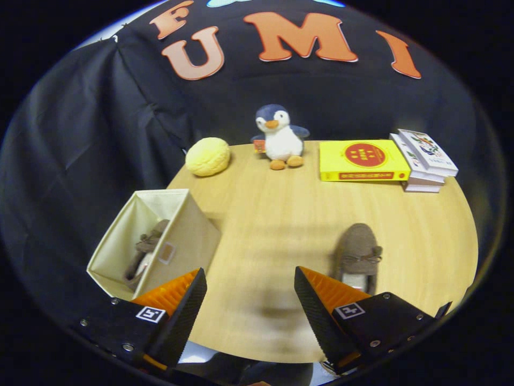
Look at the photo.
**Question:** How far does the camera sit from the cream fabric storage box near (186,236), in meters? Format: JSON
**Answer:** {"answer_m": 0.30}

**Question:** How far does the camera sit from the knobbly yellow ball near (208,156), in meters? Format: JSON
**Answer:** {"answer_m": 0.54}

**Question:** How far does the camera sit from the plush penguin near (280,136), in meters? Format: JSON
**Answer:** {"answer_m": 0.48}

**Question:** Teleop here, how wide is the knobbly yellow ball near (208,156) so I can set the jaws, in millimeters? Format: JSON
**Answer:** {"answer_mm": 156}

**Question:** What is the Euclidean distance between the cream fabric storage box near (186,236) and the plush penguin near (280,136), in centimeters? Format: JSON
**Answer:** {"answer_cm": 40}

